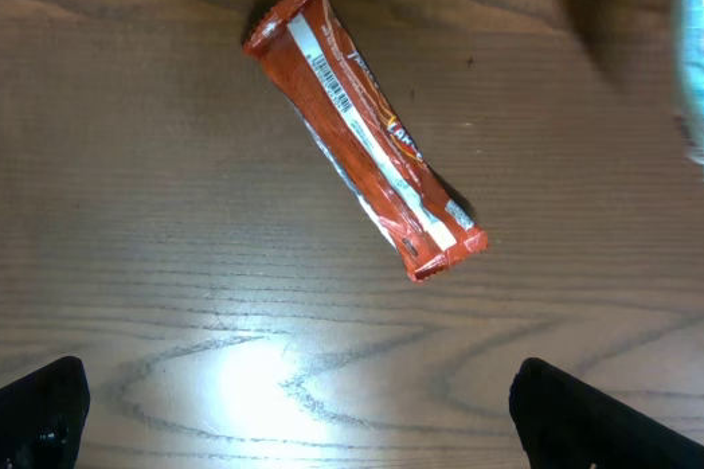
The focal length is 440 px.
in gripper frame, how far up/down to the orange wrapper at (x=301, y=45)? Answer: Move 5.8 centimeters up.
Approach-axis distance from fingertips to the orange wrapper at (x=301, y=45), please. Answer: Something like 17.8 centimeters.
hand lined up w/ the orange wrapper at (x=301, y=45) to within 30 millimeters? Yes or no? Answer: No.
